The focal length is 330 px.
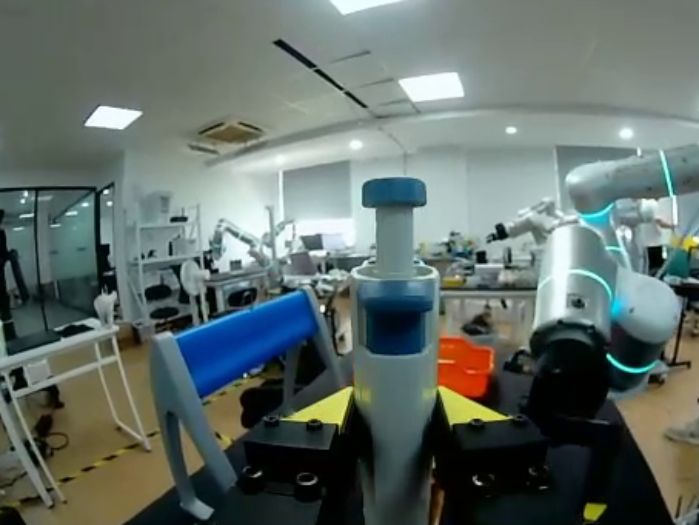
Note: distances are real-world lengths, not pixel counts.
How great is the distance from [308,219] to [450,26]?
481.2 centimetres

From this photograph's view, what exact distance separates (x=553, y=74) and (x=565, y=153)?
8.352 feet

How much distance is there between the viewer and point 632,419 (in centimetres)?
119.2

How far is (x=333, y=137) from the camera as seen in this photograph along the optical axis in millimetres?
4458

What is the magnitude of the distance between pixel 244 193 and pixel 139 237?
263.1 centimetres

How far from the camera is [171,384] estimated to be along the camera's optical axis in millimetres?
258

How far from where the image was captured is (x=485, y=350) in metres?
0.707

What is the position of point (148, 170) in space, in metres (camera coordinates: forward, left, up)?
(4.159, 3.098, 1.386)

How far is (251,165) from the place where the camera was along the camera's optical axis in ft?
18.626

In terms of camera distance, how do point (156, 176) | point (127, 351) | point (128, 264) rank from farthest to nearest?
point (156, 176) > point (128, 264) > point (127, 351)

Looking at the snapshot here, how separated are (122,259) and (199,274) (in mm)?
2131

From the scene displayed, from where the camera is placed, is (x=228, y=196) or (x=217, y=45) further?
(x=228, y=196)

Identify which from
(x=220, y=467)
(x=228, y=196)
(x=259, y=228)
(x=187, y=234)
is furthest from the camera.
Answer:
(x=259, y=228)

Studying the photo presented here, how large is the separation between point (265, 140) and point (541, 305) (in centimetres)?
494.3

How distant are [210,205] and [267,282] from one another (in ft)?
9.369

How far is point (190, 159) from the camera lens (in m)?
4.851

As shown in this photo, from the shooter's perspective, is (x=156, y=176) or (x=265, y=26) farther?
(x=156, y=176)

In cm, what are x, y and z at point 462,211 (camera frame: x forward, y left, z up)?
(516.4, -186.5, 85.5)

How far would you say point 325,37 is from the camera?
6.837 ft

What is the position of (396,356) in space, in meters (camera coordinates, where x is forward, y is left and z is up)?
(0.081, -0.012, -0.024)

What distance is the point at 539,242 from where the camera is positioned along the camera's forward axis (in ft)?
5.776

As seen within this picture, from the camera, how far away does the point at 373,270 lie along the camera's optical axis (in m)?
0.089

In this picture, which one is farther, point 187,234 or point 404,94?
point 187,234
